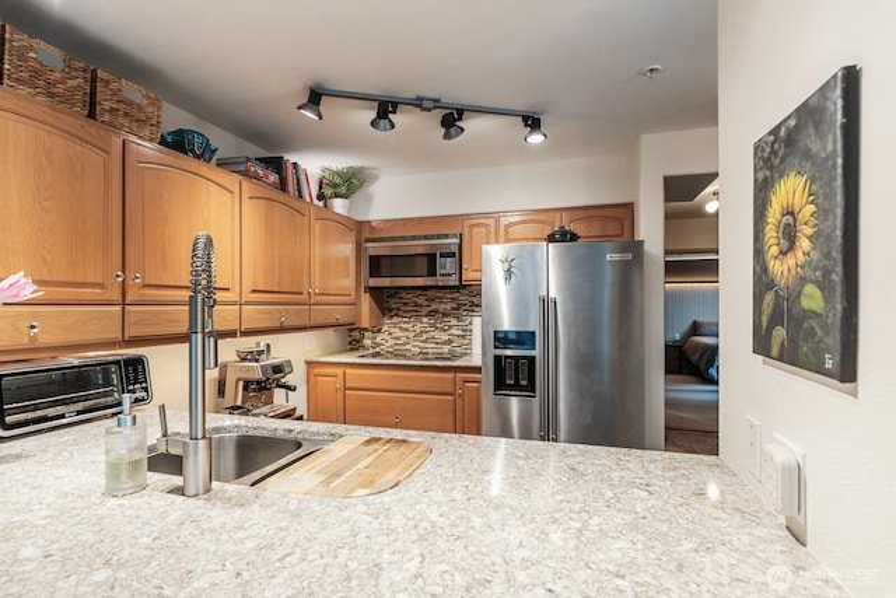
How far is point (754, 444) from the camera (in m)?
0.888
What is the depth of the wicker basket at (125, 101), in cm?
168.4
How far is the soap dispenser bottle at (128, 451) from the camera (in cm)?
92.5
